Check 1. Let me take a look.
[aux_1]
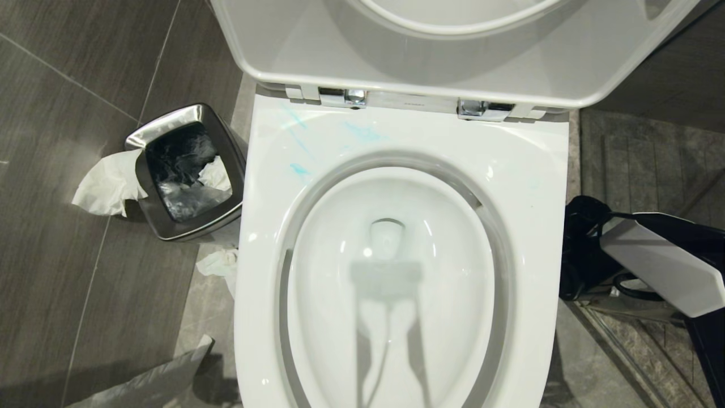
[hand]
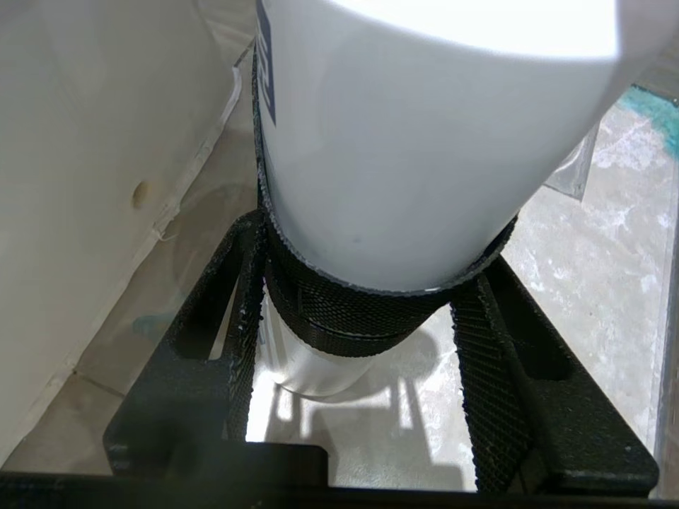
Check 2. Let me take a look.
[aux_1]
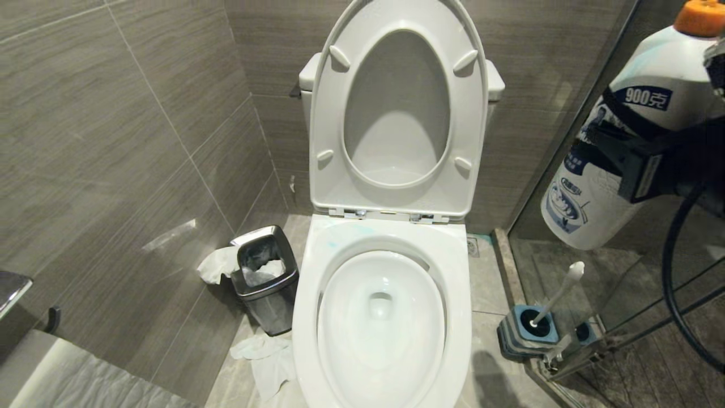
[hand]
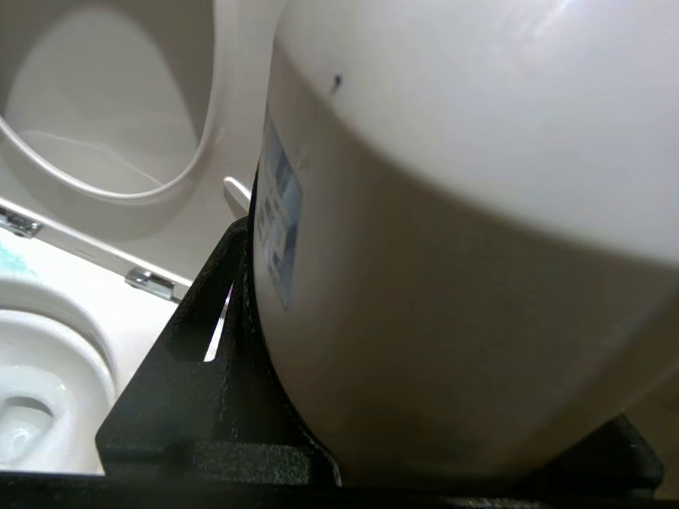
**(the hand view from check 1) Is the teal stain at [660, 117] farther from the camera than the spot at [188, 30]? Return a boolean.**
true

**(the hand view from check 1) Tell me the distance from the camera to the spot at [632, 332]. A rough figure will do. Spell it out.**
twenty-nine centimetres

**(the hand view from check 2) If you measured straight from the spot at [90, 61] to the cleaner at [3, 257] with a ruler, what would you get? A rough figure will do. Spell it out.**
twenty-four centimetres

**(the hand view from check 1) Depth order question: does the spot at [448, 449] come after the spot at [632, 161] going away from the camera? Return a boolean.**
false

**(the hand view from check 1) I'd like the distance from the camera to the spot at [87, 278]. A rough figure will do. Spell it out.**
twenty-three centimetres

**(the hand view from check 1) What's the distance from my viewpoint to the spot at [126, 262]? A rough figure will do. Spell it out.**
twenty-five centimetres

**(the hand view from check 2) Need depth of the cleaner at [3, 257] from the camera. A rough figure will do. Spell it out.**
forty-six centimetres

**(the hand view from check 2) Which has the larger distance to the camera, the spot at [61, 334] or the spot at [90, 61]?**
the spot at [61, 334]

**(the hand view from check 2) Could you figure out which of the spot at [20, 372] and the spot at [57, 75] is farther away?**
the spot at [20, 372]

